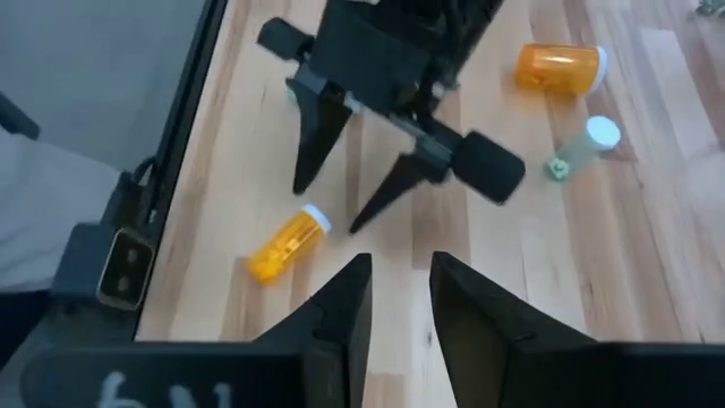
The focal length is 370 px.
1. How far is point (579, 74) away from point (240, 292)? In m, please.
0.345 m
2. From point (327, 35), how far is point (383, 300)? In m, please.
0.181 m
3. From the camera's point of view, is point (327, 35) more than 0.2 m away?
Nope
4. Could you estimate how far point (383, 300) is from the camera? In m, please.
0.270 m
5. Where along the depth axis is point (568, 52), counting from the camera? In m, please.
0.333 m
